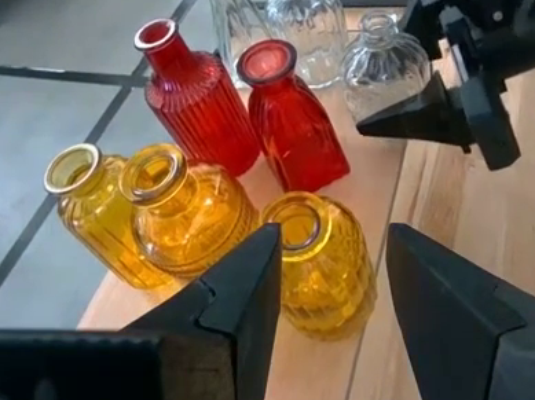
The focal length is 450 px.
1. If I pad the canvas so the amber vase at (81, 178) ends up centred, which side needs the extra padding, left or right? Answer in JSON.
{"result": "left"}
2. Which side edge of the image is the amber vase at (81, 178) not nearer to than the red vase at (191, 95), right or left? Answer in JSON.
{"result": "right"}
